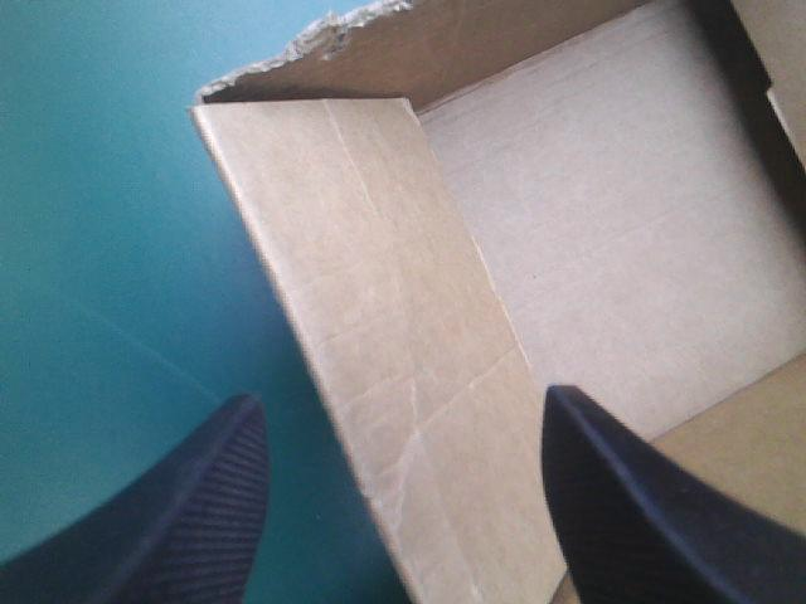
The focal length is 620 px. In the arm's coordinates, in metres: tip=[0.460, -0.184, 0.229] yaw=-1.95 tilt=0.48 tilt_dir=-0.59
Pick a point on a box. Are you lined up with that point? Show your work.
Box: pixel (499, 198)
Where the gripper would land: (364, 381)
Offset right in the image ≈ 0.062 m
Offset up in the image ≈ 0.081 m
Image right, in the arm's axes = (cos(yaw), sin(yaw)) = (cos(-1.95), sin(-1.95)) = (-0.370, -0.929)
Image up, in the arm's axes = (-sin(yaw), cos(yaw)) = (0.929, -0.370)
Move = offset right × image right + offset up × image up = 0.062 × (-0.370, -0.929) + 0.081 × (0.929, -0.370) = (0.052, -0.088) m
New position = tip + move = (0.460, -0.184) + (0.052, -0.088) = (0.512, -0.272) m
Length of the move = √(0.052² + (-0.088)²) = 0.102 m
Lined up (within 0.02 m)? 0.102 ≥ 0.02, so no
